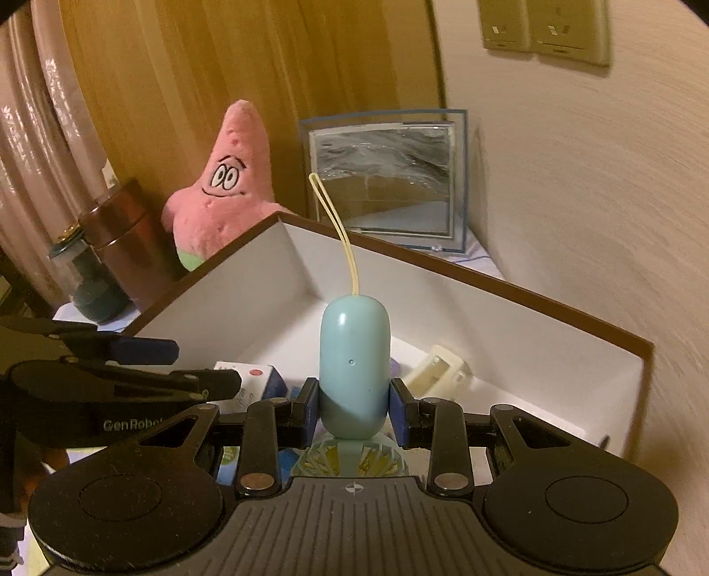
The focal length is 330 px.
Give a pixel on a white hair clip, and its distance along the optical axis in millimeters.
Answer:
(439, 370), 263 millimeters

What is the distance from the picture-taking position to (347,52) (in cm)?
33.2

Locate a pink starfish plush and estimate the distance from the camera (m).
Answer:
(226, 185), 0.360 m

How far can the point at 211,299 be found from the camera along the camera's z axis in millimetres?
299

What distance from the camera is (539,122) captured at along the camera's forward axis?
21.0 cm

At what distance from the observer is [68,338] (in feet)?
0.458

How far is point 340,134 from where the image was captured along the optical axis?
14.76 inches

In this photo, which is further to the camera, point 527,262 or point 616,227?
point 527,262

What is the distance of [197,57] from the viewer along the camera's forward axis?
303mm

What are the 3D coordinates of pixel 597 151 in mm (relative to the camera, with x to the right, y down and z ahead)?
(160, -102, 155)

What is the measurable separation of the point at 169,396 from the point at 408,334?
22.4 cm

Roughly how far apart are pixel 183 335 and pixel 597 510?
1.052 feet

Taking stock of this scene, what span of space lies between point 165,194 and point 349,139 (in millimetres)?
284

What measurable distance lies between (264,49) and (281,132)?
4.79 inches

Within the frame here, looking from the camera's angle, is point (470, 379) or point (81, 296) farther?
point (81, 296)

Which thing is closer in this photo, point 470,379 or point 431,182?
point 470,379

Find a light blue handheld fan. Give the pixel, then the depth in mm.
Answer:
[354, 372], 127 mm

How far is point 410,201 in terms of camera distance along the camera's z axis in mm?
382

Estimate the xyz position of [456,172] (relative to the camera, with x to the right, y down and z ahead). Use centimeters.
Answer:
(11.8, -15.4, 34.3)

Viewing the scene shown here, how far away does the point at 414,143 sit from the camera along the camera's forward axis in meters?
0.346
